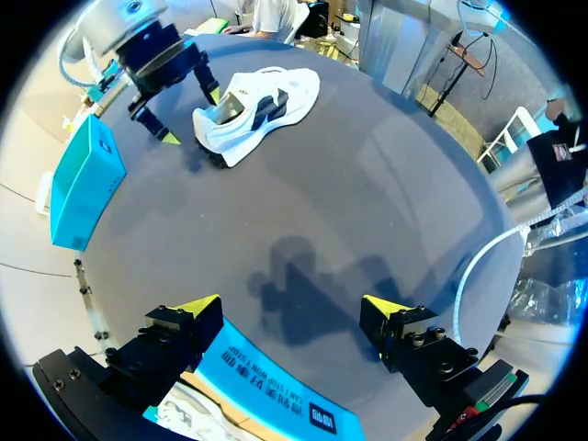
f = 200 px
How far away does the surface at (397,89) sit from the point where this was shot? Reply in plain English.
Measured from the camera, the surface at (397,89) is 61.4 cm away.
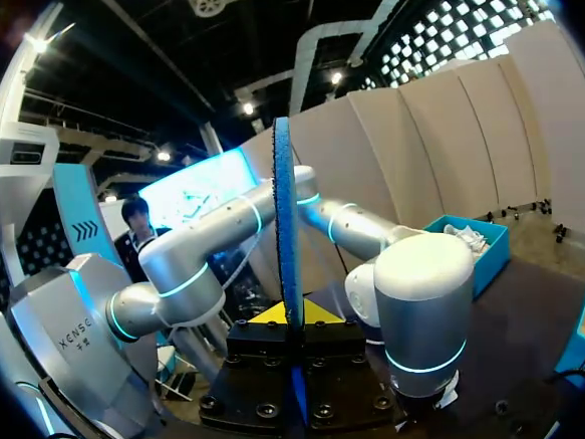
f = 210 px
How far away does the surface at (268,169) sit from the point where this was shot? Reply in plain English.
Measured from the camera, the surface at (268,169) is 201.3 cm away.
